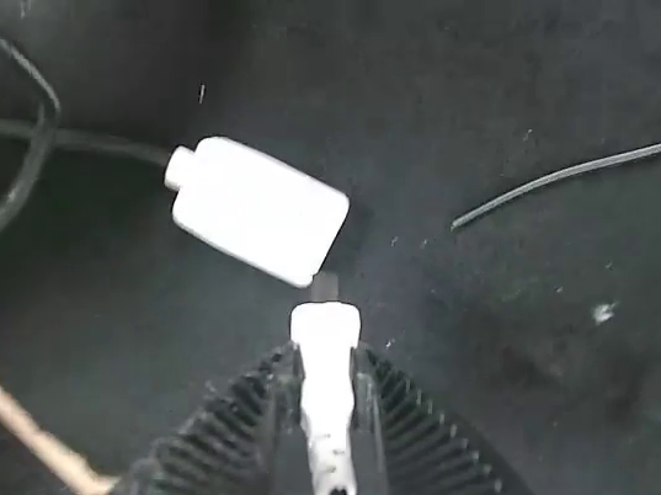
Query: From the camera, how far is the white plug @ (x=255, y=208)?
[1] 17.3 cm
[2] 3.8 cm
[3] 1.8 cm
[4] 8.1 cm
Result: 1
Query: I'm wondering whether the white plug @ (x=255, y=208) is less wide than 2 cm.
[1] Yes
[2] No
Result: 2
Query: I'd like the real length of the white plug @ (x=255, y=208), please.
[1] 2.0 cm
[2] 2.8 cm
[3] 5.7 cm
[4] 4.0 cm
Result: 3
